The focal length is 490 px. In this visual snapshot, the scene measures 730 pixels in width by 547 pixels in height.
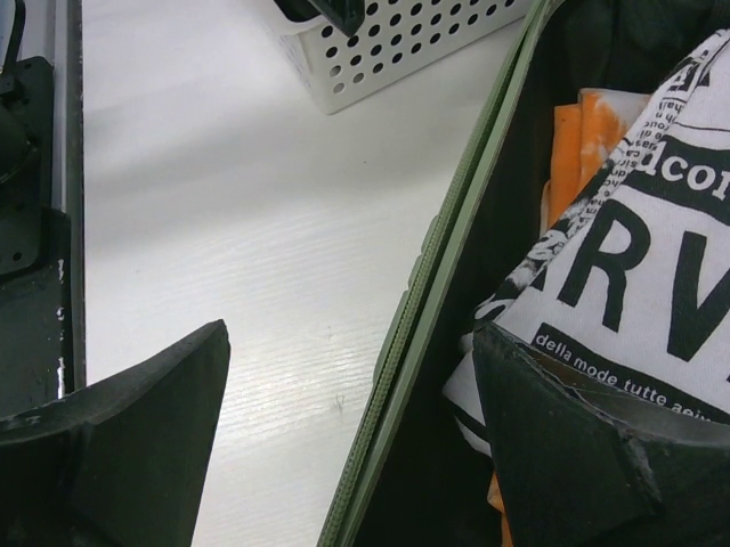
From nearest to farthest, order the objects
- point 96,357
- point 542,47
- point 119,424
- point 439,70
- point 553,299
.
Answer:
1. point 119,424
2. point 553,299
3. point 542,47
4. point 96,357
5. point 439,70

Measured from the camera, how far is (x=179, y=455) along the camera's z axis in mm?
105

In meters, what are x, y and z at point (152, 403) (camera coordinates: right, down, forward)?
(-0.040, 0.024, 0.091)

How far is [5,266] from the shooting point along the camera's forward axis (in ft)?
1.026

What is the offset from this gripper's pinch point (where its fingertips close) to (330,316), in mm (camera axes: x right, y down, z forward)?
(-16, 8, 137)

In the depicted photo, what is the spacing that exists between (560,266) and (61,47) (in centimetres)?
44.6

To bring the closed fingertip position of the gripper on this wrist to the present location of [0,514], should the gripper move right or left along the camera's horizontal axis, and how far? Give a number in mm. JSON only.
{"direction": "left", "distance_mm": 37}

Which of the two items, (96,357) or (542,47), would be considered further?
(96,357)

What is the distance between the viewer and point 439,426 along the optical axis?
193 mm

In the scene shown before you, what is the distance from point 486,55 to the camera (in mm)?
352

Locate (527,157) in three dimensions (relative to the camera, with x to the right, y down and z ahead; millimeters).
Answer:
(78, -55, 238)

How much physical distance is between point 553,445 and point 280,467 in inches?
7.75

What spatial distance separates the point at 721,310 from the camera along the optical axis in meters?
0.184

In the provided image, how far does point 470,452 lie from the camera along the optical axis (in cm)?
20.5

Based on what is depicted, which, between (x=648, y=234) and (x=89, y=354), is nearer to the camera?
(x=648, y=234)

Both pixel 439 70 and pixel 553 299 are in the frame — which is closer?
pixel 553 299

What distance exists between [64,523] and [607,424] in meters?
0.077

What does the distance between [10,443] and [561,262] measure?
0.184 m

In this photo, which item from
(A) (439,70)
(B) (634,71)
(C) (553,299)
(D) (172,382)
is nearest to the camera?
(D) (172,382)

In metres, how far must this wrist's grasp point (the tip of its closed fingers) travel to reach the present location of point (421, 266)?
0.036

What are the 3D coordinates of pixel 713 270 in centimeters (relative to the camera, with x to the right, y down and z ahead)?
(13.3, -0.1, 19.0)

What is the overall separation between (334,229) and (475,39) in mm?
174

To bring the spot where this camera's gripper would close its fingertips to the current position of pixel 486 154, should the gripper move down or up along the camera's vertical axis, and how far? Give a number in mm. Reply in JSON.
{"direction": "up", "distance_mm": 62}

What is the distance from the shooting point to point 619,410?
0.264 feet

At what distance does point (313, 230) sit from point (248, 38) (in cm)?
18.9

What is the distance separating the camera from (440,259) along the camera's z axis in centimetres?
16.8

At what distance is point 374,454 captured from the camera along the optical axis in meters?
0.144
